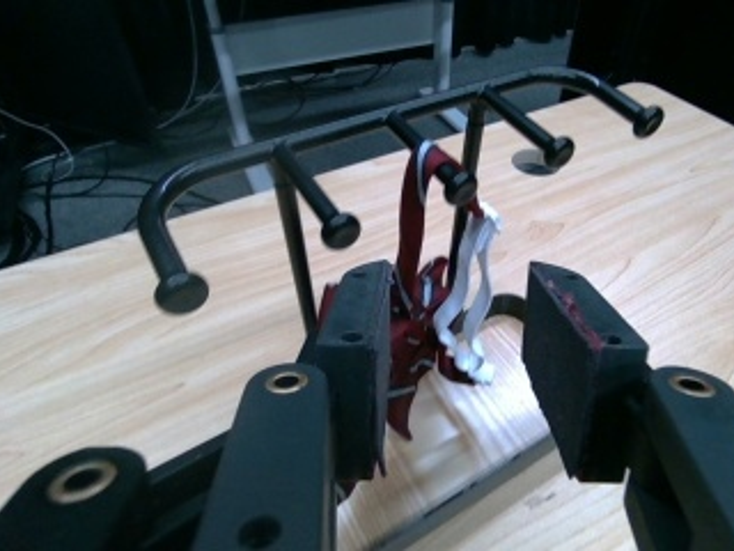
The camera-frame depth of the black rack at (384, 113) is 18.7 cm.
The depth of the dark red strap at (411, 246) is 20.7 cm.
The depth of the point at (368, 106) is 186.2 cm.
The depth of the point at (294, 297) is 38.2 cm.
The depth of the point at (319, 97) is 192.7 cm.
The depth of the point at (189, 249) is 42.4 cm.
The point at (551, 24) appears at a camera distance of 226.5 cm.
